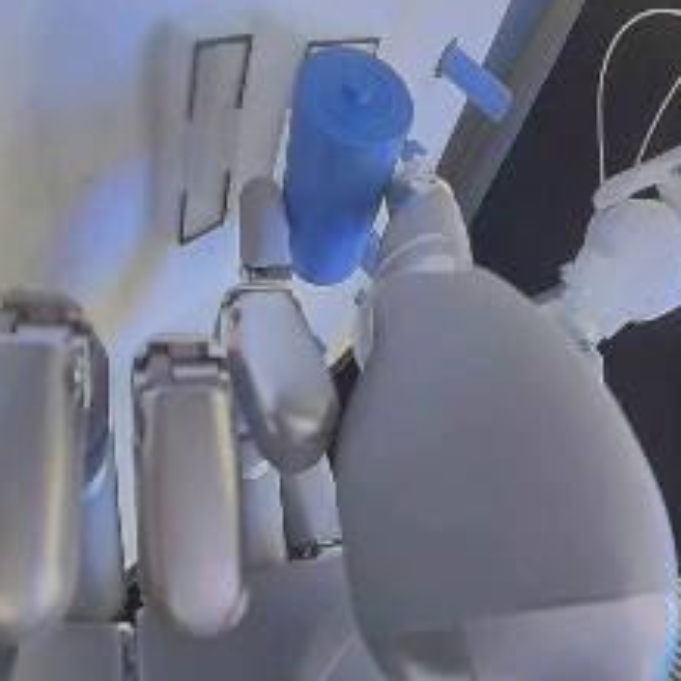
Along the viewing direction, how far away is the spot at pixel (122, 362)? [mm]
about 152 mm
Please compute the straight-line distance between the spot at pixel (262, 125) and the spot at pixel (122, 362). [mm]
about 89 mm
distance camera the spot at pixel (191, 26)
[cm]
about 9 cm
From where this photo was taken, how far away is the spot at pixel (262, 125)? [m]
about 0.14 m
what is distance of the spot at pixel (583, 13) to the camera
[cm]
about 50 cm
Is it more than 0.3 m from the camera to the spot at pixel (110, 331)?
no
